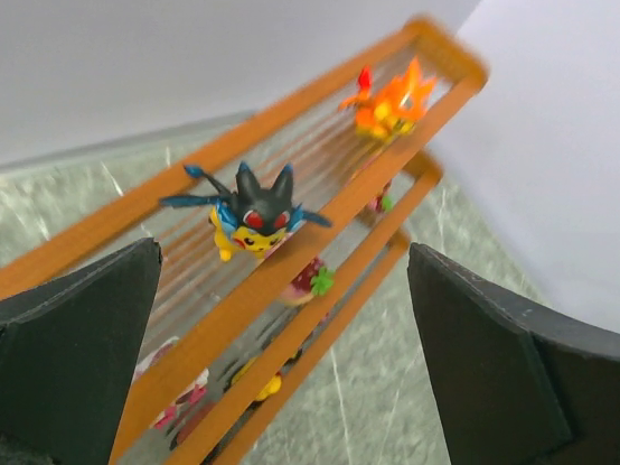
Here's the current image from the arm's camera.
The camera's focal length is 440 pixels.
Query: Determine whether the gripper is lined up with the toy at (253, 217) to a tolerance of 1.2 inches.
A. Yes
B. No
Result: B
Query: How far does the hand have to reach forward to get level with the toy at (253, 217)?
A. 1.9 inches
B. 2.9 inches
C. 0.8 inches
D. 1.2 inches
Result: A
